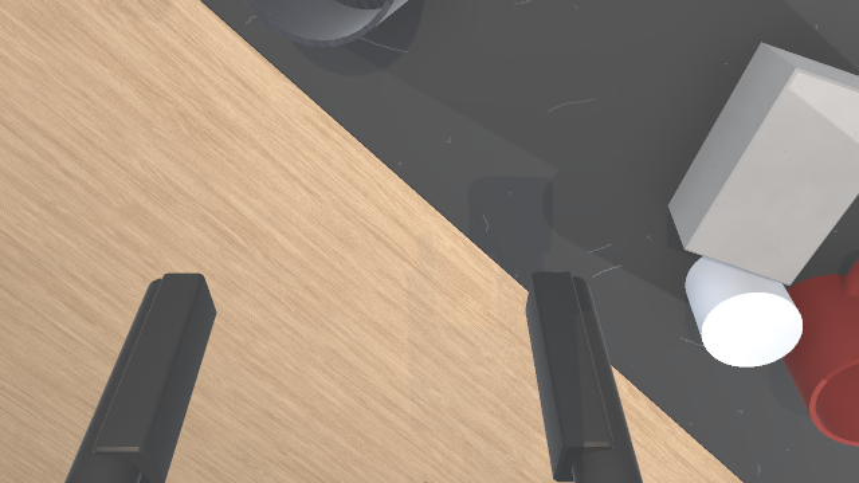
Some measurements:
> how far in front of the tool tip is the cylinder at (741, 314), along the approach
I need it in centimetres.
Approximately 14.5 cm.
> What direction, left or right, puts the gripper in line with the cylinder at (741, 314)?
I'm going with right.
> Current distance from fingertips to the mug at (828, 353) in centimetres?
roughly 32.5 cm
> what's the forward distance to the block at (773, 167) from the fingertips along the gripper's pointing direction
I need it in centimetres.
The block at (773, 167) is 16.3 cm ahead.
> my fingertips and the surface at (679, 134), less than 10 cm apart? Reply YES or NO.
NO
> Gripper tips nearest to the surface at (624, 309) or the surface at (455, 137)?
Should be the surface at (455, 137).
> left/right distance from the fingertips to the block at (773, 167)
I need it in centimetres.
Something like 18.5 cm to the right.
